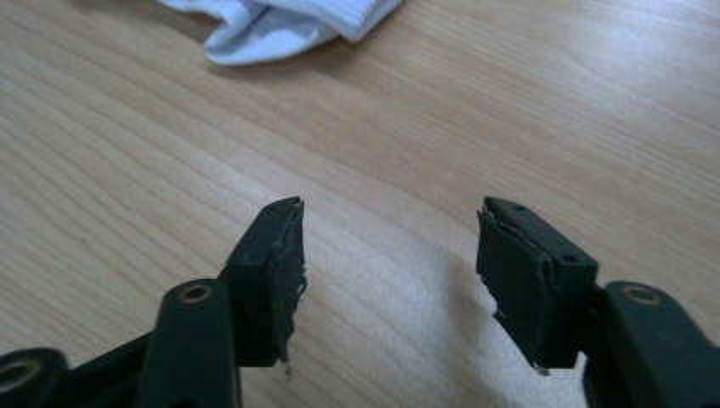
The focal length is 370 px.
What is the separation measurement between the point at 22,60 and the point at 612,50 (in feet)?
0.91

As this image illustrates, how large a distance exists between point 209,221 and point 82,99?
0.09 metres

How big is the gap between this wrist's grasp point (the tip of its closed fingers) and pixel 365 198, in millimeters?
28

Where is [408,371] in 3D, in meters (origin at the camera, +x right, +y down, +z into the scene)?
(0.015, 0.051, 0.112)

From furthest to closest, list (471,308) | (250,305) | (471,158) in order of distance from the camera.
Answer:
(471,158), (471,308), (250,305)

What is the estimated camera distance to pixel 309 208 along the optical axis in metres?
0.14

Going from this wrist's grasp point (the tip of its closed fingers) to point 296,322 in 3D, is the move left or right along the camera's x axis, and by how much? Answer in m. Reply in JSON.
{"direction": "left", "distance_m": 0.029}

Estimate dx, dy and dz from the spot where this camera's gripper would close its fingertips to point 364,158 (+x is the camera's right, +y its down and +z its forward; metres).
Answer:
(-0.007, -0.024, 0.033)

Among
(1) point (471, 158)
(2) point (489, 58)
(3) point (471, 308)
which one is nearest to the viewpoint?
(3) point (471, 308)

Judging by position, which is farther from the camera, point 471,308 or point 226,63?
point 226,63

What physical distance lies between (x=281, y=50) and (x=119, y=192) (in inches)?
3.47

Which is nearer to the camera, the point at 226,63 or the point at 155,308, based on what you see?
the point at 155,308

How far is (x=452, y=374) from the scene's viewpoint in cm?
11.1

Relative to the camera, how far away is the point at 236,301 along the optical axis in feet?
0.23

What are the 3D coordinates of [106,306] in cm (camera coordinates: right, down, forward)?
(-8.6, 3.5, 12.5)

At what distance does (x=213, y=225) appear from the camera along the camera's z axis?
0.14 m

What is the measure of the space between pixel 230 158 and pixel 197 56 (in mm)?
63

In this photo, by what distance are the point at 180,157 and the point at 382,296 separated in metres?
0.10

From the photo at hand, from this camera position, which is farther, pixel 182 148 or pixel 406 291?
pixel 182 148

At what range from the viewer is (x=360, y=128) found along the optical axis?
152mm

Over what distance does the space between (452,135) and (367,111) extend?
1.44 inches

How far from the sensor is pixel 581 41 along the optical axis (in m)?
0.17

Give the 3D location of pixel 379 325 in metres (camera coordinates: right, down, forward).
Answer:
(0.006, 0.039, 0.118)

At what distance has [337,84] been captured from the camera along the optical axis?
0.16 metres

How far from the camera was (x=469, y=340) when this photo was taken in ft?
0.38

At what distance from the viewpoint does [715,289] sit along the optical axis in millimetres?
117

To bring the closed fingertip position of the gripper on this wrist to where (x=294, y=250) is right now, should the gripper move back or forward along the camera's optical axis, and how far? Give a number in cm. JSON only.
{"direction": "back", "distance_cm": 2.5}
